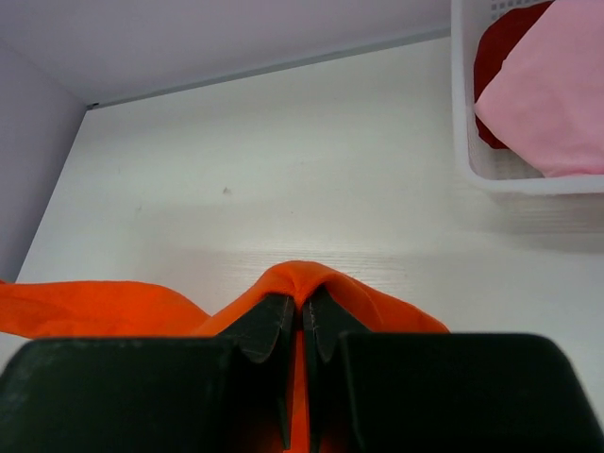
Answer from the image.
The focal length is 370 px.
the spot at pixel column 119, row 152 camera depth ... 80 cm.
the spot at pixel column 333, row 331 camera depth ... 8 cm.
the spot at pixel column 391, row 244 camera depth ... 49 cm.
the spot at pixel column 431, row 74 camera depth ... 58 cm.
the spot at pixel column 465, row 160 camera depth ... 39 cm.
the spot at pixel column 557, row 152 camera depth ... 39 cm.
